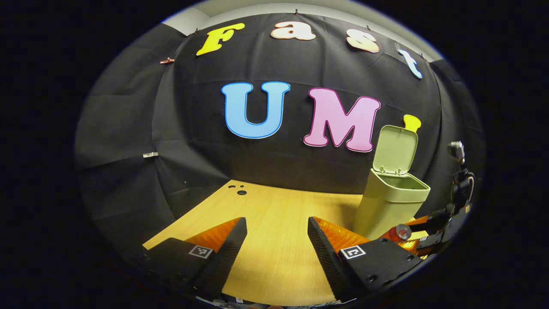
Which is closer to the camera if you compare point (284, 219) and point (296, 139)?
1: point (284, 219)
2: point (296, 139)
1

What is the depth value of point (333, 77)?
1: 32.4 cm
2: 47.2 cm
2

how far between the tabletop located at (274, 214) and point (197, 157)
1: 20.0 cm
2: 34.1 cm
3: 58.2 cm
3

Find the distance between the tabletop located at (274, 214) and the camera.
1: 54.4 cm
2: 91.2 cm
1

